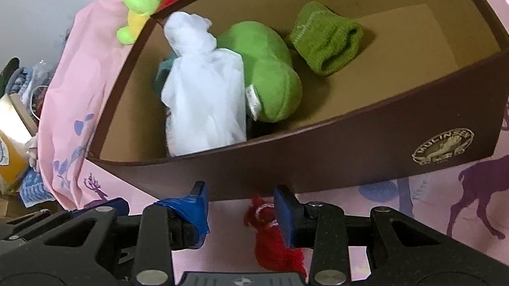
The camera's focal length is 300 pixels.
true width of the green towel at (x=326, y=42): 6.7 cm
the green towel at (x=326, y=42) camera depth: 26.1 cm
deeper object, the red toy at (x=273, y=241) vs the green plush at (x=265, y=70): The green plush
